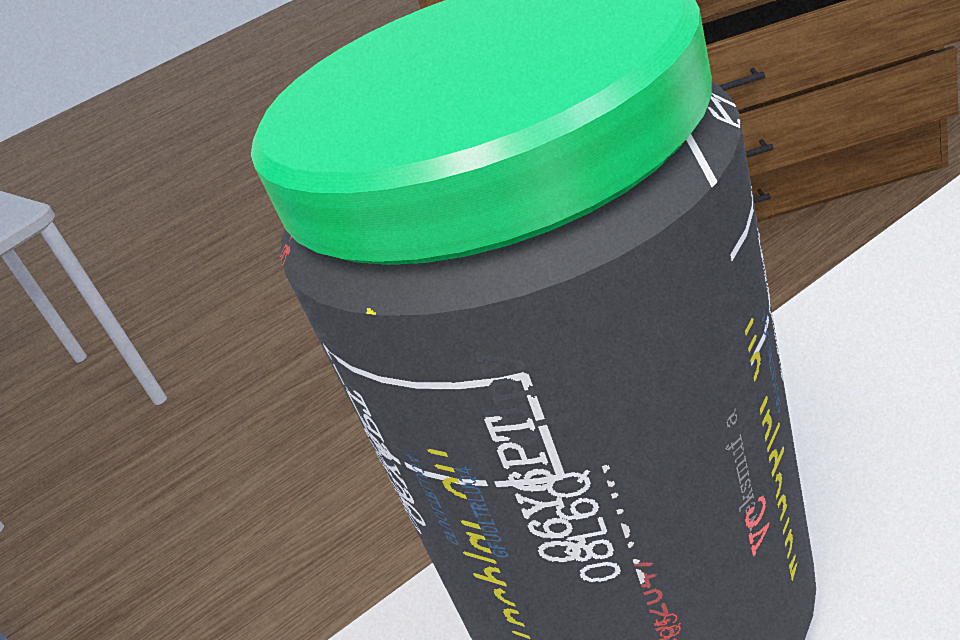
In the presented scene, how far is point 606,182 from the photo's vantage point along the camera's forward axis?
0.406ft

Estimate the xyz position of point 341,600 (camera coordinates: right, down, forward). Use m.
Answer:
(-0.199, 0.403, 1.361)

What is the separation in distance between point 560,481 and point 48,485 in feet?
6.248

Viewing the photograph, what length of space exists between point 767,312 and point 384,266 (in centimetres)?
6.7

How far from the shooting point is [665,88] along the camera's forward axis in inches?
4.93

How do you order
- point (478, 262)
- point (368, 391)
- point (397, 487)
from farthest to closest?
point (397, 487)
point (368, 391)
point (478, 262)

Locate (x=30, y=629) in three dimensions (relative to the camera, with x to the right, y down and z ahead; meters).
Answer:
(-0.719, 0.495, 1.514)

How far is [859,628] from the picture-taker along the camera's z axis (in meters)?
0.198

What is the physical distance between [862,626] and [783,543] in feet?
0.133

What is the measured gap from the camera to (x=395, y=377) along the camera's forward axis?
0.141m

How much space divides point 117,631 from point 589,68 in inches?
60.15

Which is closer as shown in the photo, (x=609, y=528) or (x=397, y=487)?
(x=609, y=528)

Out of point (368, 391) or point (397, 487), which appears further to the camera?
point (397, 487)

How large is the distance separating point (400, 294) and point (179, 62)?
14.392 feet

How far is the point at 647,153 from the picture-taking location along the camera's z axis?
0.413ft

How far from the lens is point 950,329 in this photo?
260 millimetres

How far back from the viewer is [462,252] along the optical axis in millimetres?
126

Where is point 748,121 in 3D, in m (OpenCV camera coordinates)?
(0.452, -0.334, 1.594)

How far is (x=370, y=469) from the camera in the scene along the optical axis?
1.572m

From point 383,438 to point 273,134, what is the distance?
0.052 m

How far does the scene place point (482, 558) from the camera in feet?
0.535

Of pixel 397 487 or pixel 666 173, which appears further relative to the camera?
pixel 397 487

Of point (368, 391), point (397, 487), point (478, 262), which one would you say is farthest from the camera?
point (397, 487)
